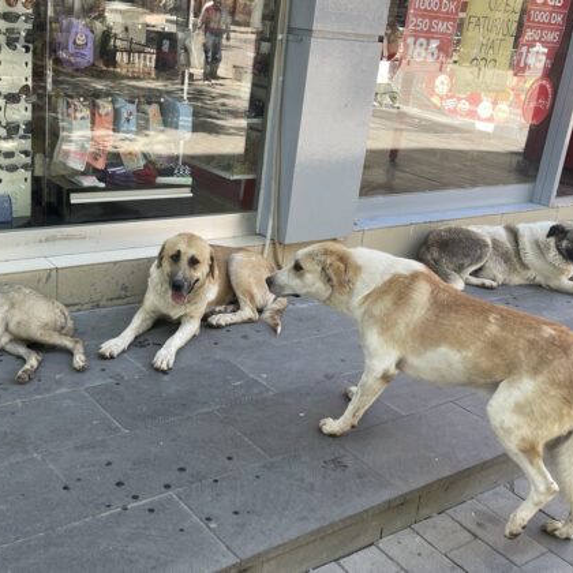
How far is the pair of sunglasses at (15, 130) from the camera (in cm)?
572.7
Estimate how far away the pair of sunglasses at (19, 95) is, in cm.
565.6
